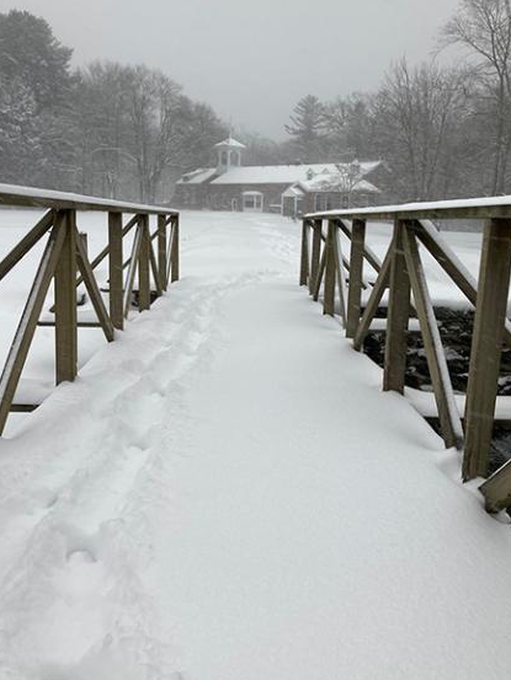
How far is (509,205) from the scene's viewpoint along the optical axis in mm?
1911

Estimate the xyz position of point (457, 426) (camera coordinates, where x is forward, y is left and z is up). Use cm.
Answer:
(256, -90, -38)

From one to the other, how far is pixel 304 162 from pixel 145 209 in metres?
56.1

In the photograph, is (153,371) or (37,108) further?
(37,108)

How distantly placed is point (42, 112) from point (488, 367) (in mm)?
41427

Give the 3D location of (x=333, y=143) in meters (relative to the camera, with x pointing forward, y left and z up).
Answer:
(50.76, -6.90, 17.54)

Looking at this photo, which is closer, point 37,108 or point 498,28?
point 498,28

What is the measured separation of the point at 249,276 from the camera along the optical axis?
1019 cm

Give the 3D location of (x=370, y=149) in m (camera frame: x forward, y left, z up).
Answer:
(43.61, -8.76, 14.60)

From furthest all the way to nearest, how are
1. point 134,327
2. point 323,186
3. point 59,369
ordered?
1. point 323,186
2. point 134,327
3. point 59,369

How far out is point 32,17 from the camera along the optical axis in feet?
127

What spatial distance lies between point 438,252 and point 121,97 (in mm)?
46781

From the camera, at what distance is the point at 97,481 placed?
2335 millimetres

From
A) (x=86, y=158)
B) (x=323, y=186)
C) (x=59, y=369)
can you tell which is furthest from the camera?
(x=86, y=158)

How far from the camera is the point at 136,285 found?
7.65 meters

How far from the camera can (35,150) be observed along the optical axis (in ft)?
111

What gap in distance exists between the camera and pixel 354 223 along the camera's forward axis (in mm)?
4807

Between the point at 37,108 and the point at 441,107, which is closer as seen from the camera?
the point at 441,107

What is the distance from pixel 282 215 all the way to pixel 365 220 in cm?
3703

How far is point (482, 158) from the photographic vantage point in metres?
28.2

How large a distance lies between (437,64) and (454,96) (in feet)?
6.36

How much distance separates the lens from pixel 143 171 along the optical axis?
147ft

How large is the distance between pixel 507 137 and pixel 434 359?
2541 centimetres
